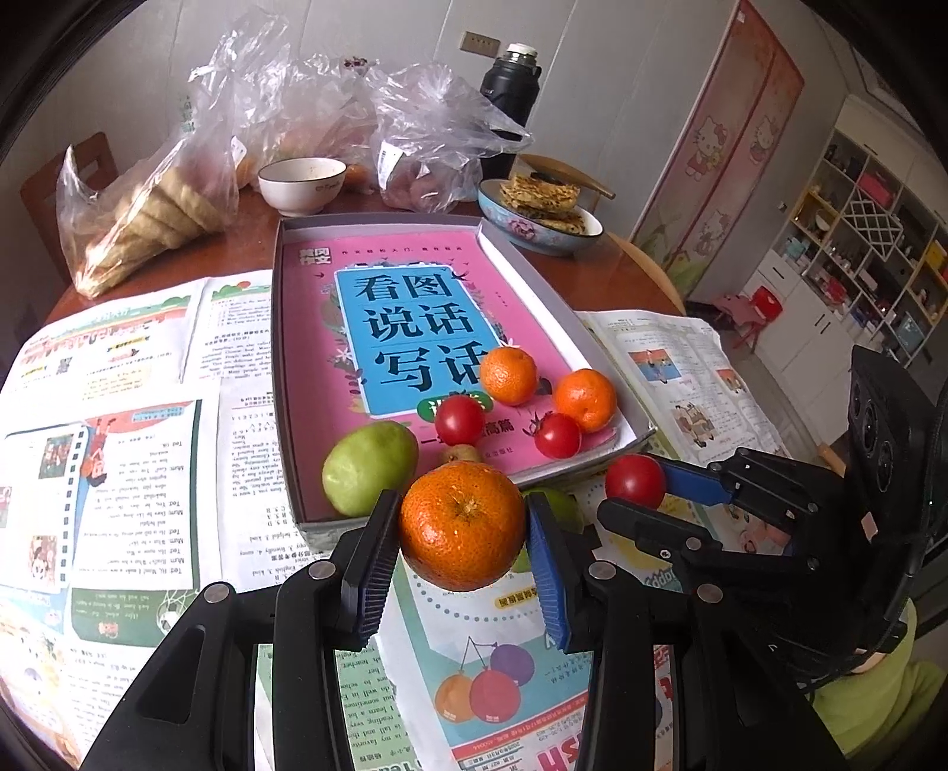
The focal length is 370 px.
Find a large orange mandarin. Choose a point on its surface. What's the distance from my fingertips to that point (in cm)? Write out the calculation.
Where the fingertips would meet: at (466, 501), depth ~ 13.1 cm
Large orange mandarin: at (462, 523), depth ~ 9.7 cm
Forward = object depth - fingertip depth = 9.7 - 13.1 = -3.4 cm
Right of the fingertips ~ -0.1 cm
Down from the fingertips ~ -0.2 cm
Straight-line distance = sqrt(forward**2 + right**2 + down**2) = sqrt((-3.4)**2 + (-0.1)**2 + (-0.2)**2) = 3.4 cm
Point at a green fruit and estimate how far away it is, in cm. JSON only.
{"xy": [373, 459], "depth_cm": 15.5}
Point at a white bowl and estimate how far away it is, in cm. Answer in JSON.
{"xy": [297, 185], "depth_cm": 32.1}
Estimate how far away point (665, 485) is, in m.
0.155
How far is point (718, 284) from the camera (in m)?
2.092
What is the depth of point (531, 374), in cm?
23.0
